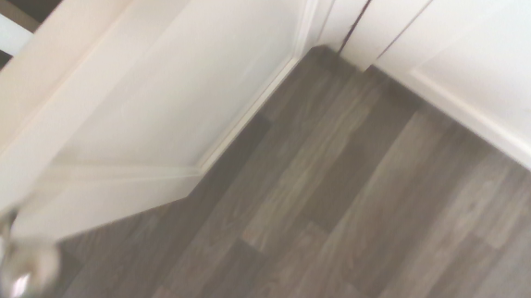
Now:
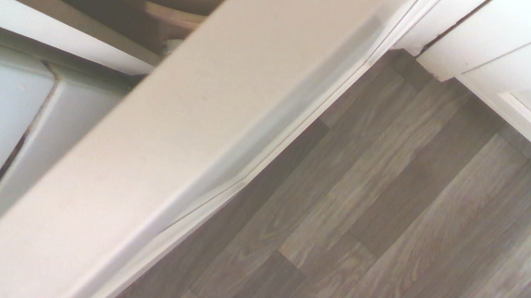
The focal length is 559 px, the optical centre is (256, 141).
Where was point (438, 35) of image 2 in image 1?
[351, 27]
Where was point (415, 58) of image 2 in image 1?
[338, 53]
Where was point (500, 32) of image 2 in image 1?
[392, 11]
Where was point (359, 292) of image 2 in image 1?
[317, 267]
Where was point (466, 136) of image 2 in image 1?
[392, 116]
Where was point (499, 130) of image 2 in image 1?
[418, 108]
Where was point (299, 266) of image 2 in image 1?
[260, 250]
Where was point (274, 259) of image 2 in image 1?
[237, 246]
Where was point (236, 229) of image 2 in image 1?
[200, 224]
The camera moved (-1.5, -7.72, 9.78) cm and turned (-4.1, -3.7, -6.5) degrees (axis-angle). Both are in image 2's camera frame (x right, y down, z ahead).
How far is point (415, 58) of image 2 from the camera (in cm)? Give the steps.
Match in image 1: (338, 53)
Lens distortion: small
Without the rotation = (338, 53) rotated by (4.1, 3.7, 6.5) degrees = (389, 22)
Shift in y = 22 - 58 = -36 px
Pixels from centre = 22 - 141 = -119 px
Depth = (focal length * move down - pixels from centre * move ahead) / shift = (559 * (-7.72) - (-119) * 9.78) / (-36) = (-4315.48 - (-1163.82)) / (-36) = -3151.66 / (-36) = 87.5 cm
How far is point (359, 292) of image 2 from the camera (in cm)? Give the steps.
Match in image 1: (317, 267)
Lens distortion: small
Without the rotation = (317, 267) rotated by (4.1, 3.7, 6.5) degrees = (340, 235)
Shift in y = 235 - 292 = -57 px
Pixels from centre = 235 - 141 = 94 px
Depth = (focal length * move down - pixels from centre * move ahead) / shift = (559 * (-7.72) - 94 * 9.78) / (-57) = (-4315.48 - 919.32) / (-57) = -5234.8 / (-57) = 91.8 cm
